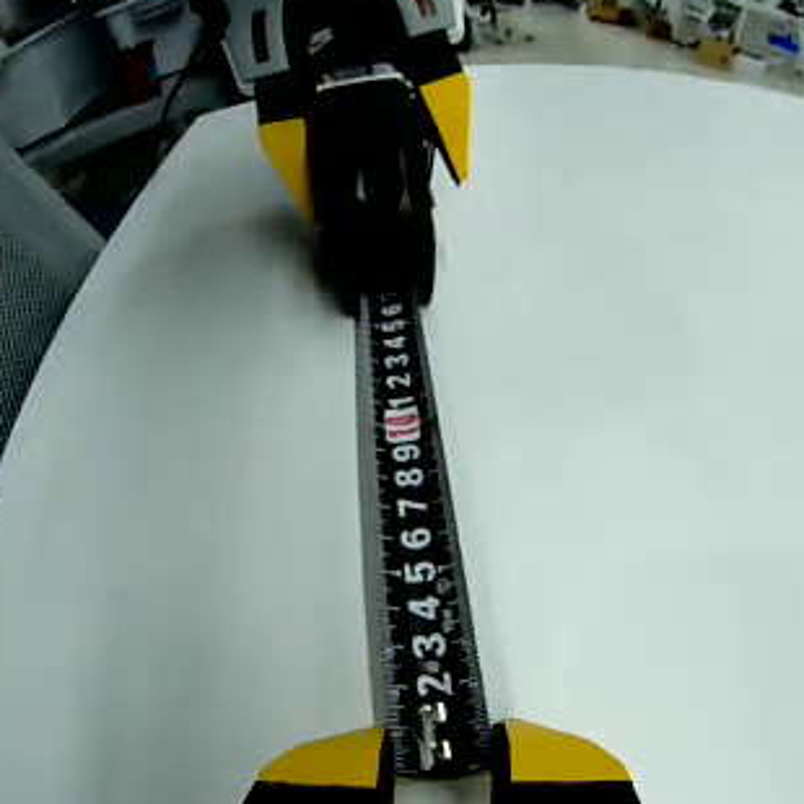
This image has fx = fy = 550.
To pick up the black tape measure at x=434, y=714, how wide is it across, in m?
0.025 metres
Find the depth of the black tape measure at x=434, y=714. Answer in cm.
11.5 centimetres
